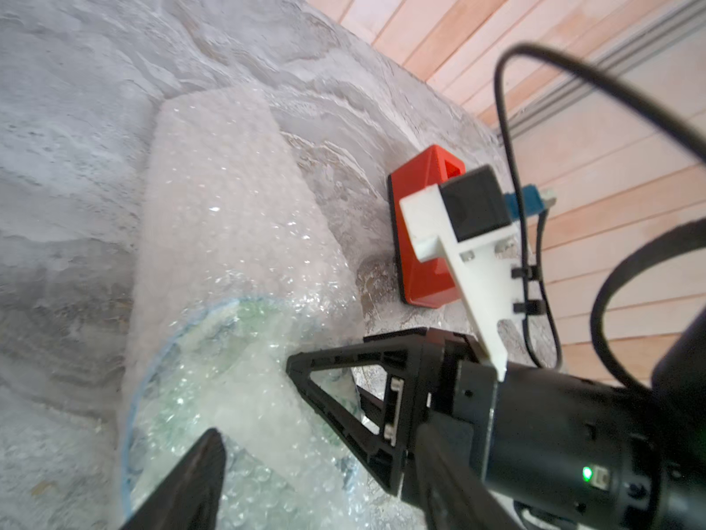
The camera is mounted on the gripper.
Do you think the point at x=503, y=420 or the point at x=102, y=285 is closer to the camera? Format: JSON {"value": "point at x=503, y=420"}
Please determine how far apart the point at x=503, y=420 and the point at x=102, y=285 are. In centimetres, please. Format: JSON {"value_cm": 20.8}
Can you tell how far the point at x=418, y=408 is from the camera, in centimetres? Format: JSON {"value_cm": 13.2}
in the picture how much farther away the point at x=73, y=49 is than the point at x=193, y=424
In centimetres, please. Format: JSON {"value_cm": 3.1}
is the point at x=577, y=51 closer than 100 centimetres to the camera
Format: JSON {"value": true}
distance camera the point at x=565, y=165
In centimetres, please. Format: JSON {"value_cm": 65.1}
